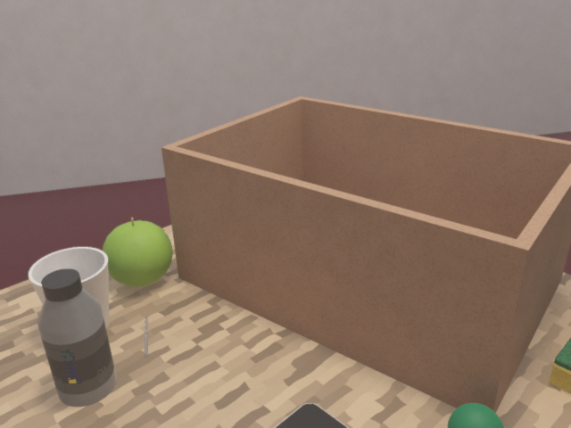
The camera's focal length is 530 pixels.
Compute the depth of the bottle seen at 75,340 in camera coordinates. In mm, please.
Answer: About 436 millimetres from the camera.
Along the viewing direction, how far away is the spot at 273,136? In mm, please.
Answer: Depth: 711 millimetres.
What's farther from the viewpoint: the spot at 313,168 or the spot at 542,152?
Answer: Farther: the spot at 313,168
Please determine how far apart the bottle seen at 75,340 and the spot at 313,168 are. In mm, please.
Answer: Around 438 millimetres, point to point.
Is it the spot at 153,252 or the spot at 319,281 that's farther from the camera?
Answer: I'd go with the spot at 153,252.
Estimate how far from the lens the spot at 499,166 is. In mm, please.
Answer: The camera is 608 millimetres from the spot at 499,166.
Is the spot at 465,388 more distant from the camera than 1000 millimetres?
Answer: no
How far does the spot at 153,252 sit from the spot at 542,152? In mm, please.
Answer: That's roughly 446 millimetres.
